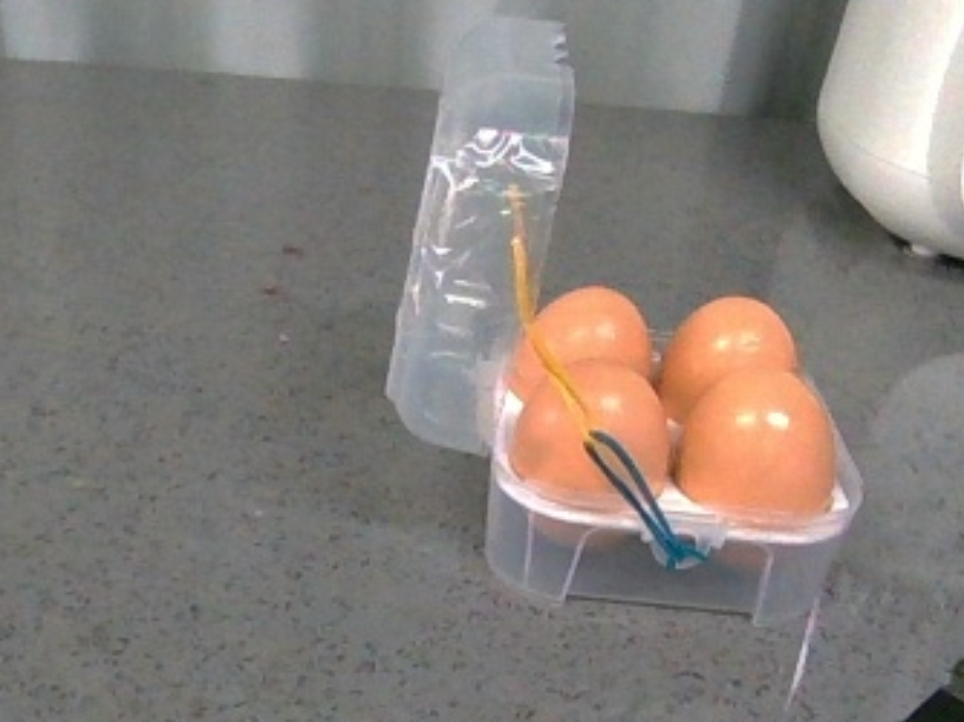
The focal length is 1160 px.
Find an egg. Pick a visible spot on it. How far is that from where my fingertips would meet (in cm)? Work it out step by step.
Where the fingertips would meet: at (441, 703), depth ~ 10.2 cm
Egg: at (757, 454), depth ~ 29.6 cm
Ahead = object depth - fingertip depth = 29.6 - 10.2 = 19.4 cm
Right of the fingertips ~ 9.9 cm
Down from the fingertips ~ -2.3 cm
Total distance = sqrt(ahead**2 + right**2 + down**2) = sqrt(19.4**2 + 9.9**2 + (-2.3)**2) = 21.9 cm
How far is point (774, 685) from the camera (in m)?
0.29
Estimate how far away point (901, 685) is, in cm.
29.6
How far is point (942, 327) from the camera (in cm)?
48.1
